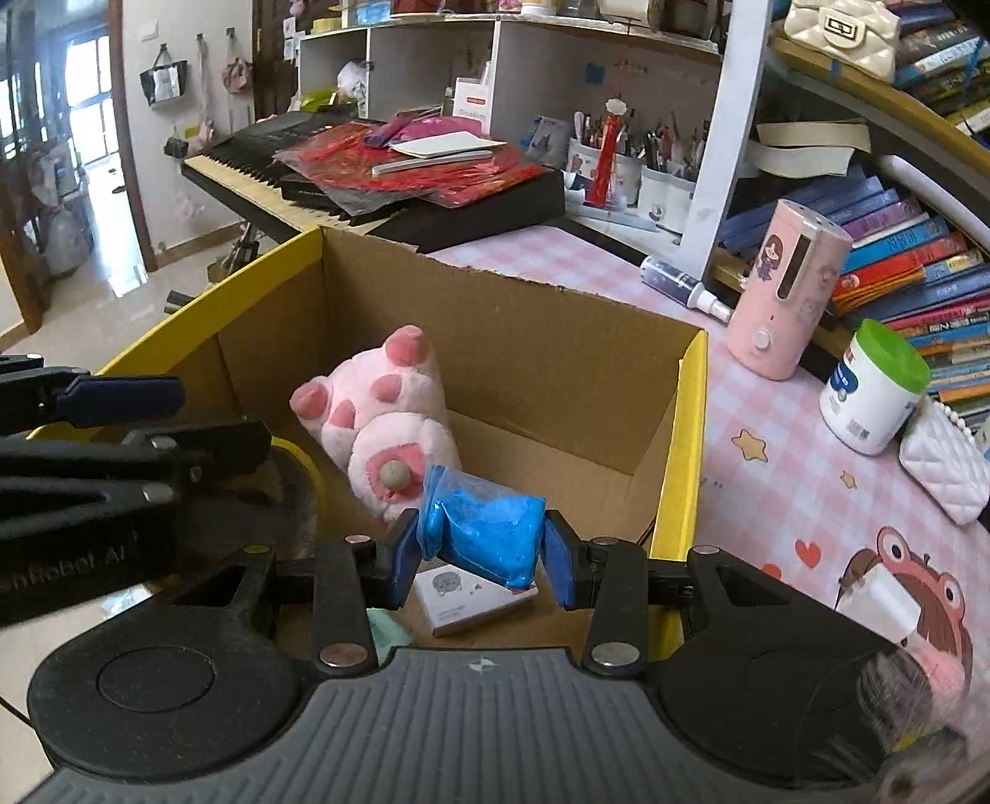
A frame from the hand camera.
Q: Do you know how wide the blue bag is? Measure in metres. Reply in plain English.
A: About 0.037 m.
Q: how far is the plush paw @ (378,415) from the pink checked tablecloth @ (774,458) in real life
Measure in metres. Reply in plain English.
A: I'd say 0.307 m.
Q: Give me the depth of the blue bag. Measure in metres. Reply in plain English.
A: That's 0.132 m.
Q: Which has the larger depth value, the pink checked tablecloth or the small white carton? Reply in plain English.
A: My answer is the pink checked tablecloth.
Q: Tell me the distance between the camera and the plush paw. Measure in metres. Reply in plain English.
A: Depth: 0.228 m.
